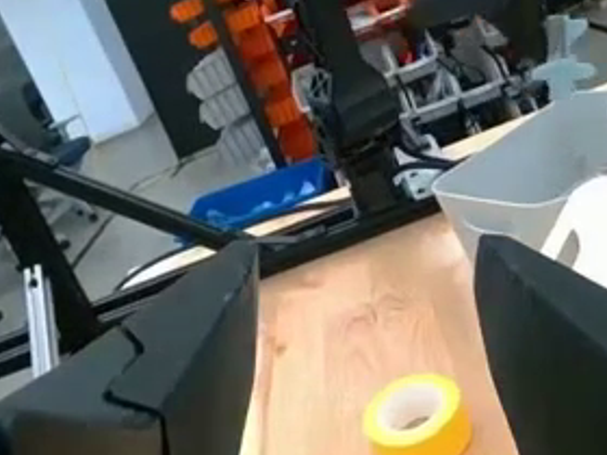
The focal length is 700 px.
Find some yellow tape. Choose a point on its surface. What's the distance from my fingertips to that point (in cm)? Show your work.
Where the fingertips would meet: pixel (365, 264), depth ≈ 10.9 cm
Yellow tape: pixel (417, 430), depth ≈ 40.3 cm
Ahead = object depth - fingertip depth = 40.3 - 10.9 = 29.4 cm
Right of the fingertips ≈ 5.9 cm
Down from the fingertips ≈ 14.7 cm
Total distance = sqrt(ahead^2 + right^2 + down^2) = sqrt(29.4^2 + 5.9^2 + 14.7^2) = 33.4 cm
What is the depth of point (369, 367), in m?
0.522
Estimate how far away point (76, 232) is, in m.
4.400
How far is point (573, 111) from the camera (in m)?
0.641
